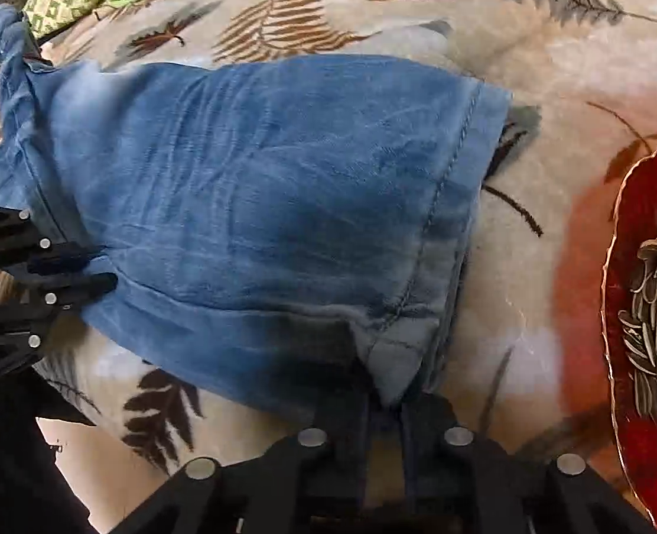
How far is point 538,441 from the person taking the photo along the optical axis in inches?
4.90

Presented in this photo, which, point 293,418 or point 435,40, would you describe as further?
point 435,40

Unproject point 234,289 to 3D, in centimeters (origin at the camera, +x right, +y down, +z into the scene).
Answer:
(-4.1, 1.0, 15.4)

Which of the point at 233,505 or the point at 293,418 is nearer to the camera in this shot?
the point at 233,505

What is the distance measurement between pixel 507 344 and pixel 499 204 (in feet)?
0.228

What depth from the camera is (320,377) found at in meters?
0.139

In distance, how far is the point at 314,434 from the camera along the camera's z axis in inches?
3.12

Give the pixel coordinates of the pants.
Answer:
(10, 32)

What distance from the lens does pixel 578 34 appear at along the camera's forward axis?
19.3cm

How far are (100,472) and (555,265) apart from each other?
12.14 inches

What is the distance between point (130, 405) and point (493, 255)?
0.218m

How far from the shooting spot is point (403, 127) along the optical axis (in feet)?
0.458

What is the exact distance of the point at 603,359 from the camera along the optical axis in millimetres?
126

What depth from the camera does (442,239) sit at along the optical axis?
0.437ft

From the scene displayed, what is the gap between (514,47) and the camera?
0.193 meters

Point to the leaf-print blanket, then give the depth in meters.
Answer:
[581,49], 0.188 meters

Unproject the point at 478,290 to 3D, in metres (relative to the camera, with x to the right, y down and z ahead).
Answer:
(0.067, 0.010, 0.153)

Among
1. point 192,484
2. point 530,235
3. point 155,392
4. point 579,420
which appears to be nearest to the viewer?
point 192,484

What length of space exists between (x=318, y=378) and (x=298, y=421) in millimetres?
26
